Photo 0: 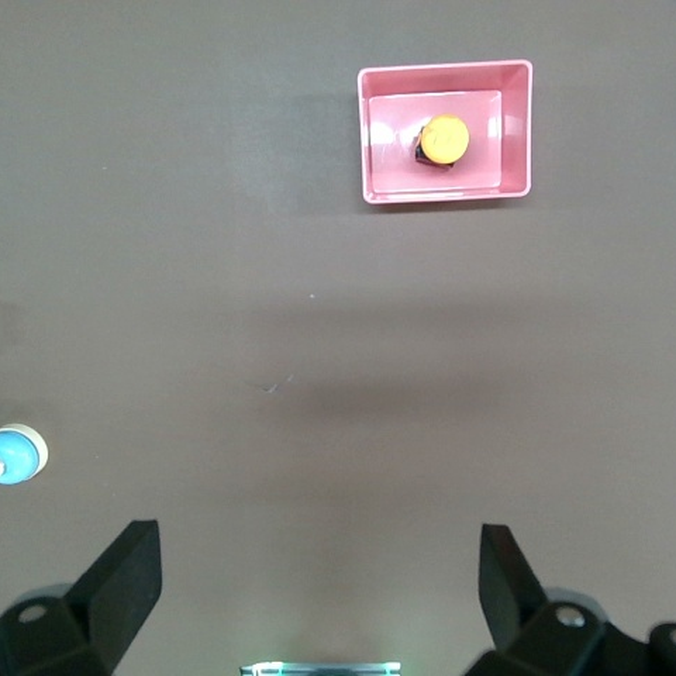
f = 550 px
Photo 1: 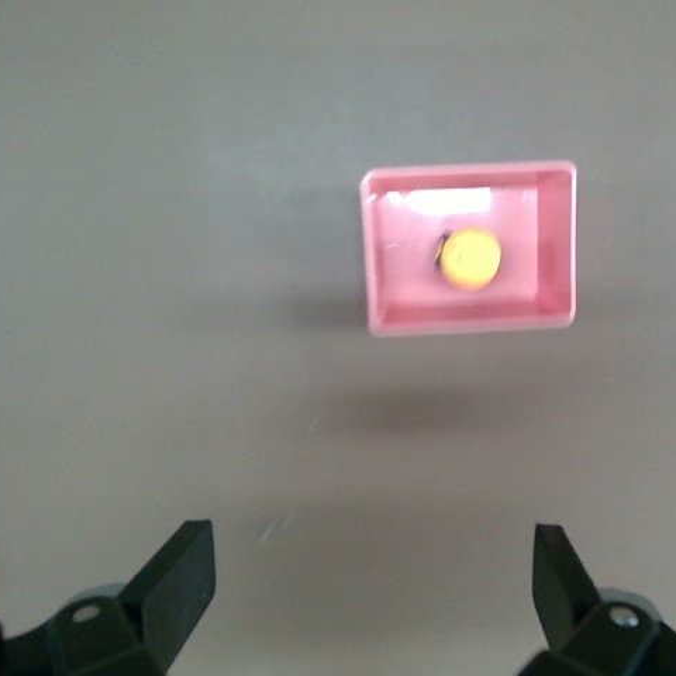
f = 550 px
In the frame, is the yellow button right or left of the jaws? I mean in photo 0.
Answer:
right
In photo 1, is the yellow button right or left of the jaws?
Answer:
right
